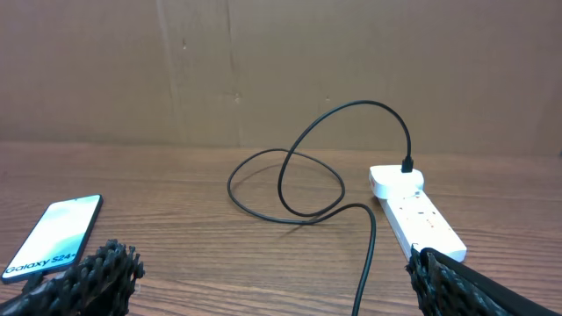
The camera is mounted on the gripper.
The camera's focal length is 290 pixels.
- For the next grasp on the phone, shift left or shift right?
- Left
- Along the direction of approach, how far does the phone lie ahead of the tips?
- Approx. 0.201 m
